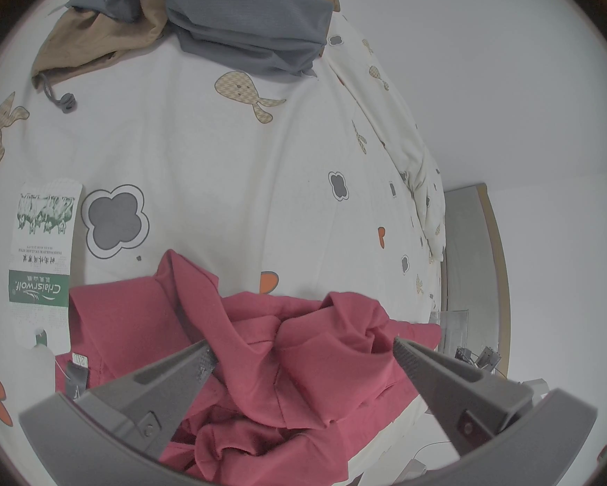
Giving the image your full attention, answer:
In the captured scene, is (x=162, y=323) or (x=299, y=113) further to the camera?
(x=299, y=113)

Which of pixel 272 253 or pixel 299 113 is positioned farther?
pixel 299 113

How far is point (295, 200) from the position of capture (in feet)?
0.609

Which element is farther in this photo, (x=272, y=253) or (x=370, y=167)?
(x=370, y=167)

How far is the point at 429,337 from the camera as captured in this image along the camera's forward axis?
346 millimetres

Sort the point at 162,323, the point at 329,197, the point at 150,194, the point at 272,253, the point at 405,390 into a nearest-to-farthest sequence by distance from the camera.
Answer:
the point at 162,323 → the point at 150,194 → the point at 272,253 → the point at 329,197 → the point at 405,390

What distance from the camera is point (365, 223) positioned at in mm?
286

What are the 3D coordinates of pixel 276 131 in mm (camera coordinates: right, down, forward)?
(-29, -119, 174)

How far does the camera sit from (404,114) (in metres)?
0.421

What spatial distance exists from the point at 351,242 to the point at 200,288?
0.204m

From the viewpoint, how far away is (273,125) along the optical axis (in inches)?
6.82

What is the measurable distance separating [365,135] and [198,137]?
377 mm

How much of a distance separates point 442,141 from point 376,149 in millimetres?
823

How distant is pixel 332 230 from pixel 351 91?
421 millimetres

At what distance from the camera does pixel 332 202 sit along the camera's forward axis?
232 mm

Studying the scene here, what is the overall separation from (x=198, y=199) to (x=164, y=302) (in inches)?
2.90

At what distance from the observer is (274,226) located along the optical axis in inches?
6.43

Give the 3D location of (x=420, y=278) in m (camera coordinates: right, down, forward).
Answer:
(0.370, 0.110, 0.504)

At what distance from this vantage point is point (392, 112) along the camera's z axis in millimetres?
415

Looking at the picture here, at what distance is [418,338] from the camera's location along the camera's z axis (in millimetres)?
306

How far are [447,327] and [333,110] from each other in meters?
0.701

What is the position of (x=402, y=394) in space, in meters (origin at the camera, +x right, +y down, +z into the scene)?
(0.204, 0.309, 0.268)

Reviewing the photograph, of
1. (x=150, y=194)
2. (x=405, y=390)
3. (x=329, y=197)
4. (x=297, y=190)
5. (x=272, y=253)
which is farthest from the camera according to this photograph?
(x=405, y=390)
